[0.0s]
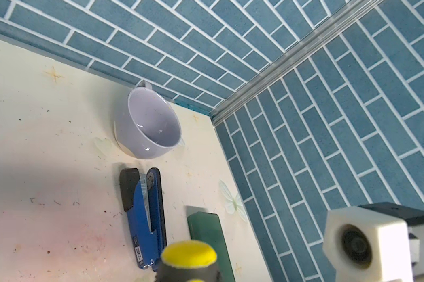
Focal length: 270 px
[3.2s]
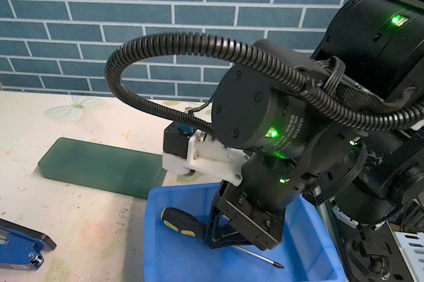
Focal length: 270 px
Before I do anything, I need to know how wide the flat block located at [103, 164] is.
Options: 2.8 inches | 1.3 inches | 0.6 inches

2.8 inches

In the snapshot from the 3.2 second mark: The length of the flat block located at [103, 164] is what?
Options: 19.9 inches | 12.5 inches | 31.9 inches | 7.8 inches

7.8 inches

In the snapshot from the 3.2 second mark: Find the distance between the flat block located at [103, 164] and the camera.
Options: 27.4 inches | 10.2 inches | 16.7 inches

16.7 inches

